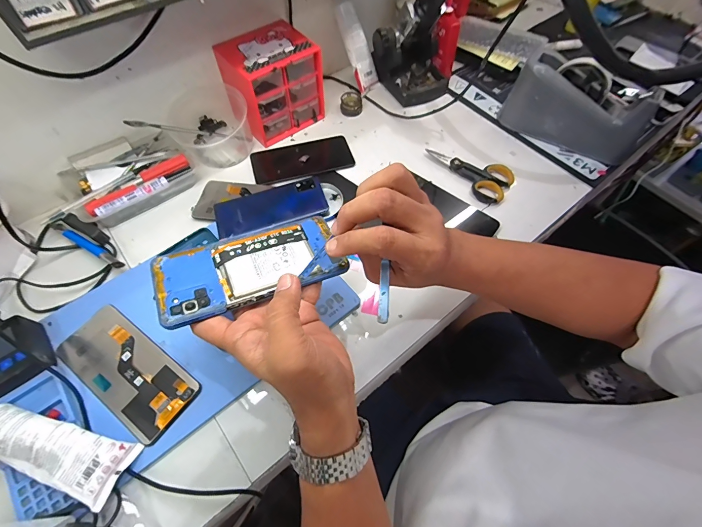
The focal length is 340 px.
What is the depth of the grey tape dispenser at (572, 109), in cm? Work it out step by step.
Edges: (516, 80), (645, 132)
Real size parallel to the image plane ~ 22.3 cm
Apparent size = sqrt((645 - 516)**2 + (132 - 80)**2) = 139 px
Depth = focal length * real size / apparent size = 340 * 22.3 / 139 = 54.5 cm
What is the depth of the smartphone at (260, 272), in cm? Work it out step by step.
Edges: (157, 311), (348, 259)
Real size parallel to the image plane ~ 17.1 cm
Apparent size = sqrt((348 - 157)**2 + (311 - 259)**2) = 198 px
Depth = focal length * real size / apparent size = 340 * 17.1 / 198 = 29.4 cm
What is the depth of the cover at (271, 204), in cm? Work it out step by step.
Edges: (215, 220), (324, 195)
Real size parallel to the image plane ~ 15.9 cm
Apparent size = sqrt((324 - 215)**2 + (220 - 195)**2) = 112 px
Depth = focal length * real size / apparent size = 340 * 15.9 / 112 = 48.3 cm
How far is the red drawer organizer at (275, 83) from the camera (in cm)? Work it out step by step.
Edges: (253, 29), (303, 129)
Real size parallel to the image plane ~ 17.8 cm
Apparent size = sqrt((303 - 253)**2 + (129 - 29)**2) = 112 px
Depth = focal length * real size / apparent size = 340 * 17.8 / 112 = 54.0 cm
